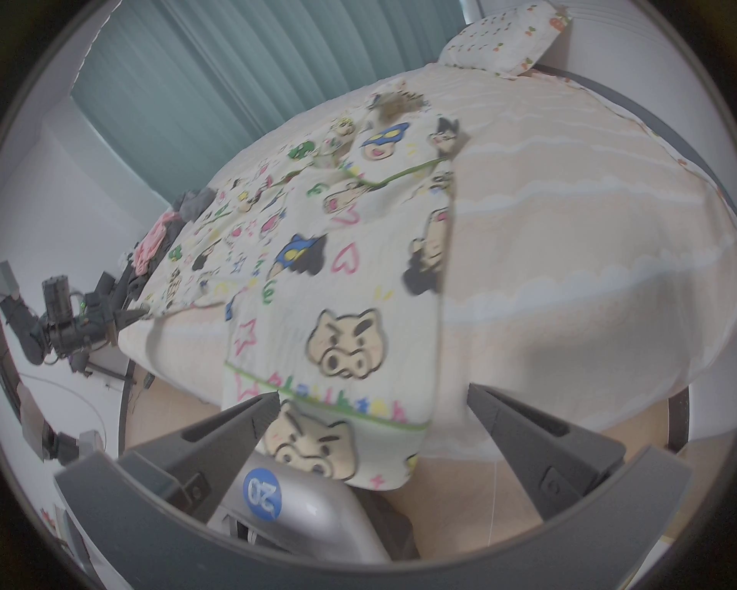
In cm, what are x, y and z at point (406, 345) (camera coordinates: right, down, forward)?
(2.1, 2.7, 10.3)

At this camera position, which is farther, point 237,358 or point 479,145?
point 479,145

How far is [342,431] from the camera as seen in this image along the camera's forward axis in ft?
0.297

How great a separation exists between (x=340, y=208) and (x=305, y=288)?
7.5 cm

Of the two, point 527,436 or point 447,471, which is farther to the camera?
point 447,471

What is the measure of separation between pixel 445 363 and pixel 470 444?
4.3cm

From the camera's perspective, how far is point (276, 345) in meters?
0.119

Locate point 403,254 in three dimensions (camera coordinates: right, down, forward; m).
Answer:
(0.021, -0.025, 0.116)

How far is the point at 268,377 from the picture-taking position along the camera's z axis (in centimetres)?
10.7

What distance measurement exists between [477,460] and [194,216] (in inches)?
31.78

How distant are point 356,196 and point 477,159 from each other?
0.377ft

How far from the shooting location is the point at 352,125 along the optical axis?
22.0 cm

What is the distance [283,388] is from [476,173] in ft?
0.681

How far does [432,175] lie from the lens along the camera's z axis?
141mm

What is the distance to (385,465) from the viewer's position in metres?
0.081

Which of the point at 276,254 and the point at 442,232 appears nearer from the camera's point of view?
the point at 442,232

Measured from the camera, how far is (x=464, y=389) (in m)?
0.085

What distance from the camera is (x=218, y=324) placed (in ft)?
0.558

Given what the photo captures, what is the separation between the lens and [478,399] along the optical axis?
2.91 inches

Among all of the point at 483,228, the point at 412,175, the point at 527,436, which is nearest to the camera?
the point at 527,436

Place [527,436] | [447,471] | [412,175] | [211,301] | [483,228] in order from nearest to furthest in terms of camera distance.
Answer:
1. [527,436]
2. [447,471]
3. [483,228]
4. [412,175]
5. [211,301]

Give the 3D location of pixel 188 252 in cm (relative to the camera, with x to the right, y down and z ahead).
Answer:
(-34.9, -8.3, 29.9)
